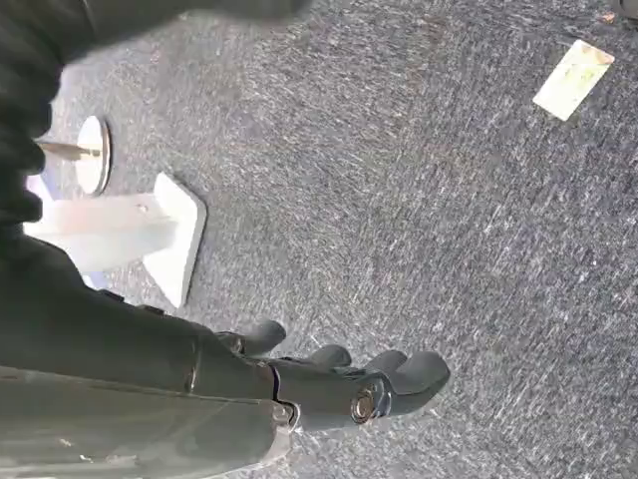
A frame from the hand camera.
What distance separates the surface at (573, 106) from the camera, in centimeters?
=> Its depth is about 54.2 centimeters.
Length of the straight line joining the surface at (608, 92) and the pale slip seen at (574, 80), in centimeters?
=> Roughly 4.4 centimeters in a straight line.
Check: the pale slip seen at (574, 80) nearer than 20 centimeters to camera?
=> nope
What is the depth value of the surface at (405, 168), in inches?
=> Depth: 28.2 inches.
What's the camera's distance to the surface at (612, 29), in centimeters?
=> About 51.1 centimeters from the camera.
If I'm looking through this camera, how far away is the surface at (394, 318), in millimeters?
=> Around 736 millimeters.
